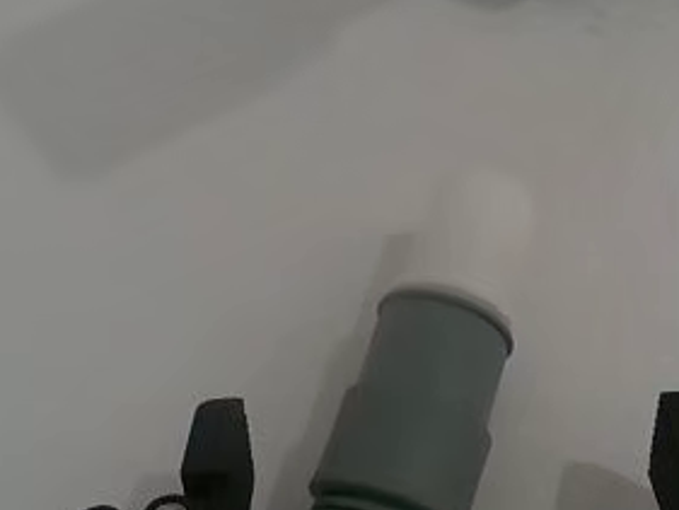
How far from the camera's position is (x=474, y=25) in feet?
0.74

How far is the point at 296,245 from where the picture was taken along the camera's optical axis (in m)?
0.20

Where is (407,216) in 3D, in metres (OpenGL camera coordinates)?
(0.015, 0.008, -0.201)

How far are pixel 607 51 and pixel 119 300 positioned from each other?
0.403 feet

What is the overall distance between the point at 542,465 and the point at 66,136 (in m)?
0.13

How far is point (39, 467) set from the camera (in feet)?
0.61

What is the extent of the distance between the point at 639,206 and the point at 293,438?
0.09 m

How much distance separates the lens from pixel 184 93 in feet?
0.72

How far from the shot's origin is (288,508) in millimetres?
178

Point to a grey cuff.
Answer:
(426,366)

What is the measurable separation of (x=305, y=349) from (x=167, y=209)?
4.4 cm

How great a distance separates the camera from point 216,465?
0.15 meters

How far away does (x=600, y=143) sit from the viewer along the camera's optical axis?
206 millimetres

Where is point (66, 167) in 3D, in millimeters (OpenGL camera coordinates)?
(-59, 19, -214)

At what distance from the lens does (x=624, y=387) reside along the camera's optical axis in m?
0.18
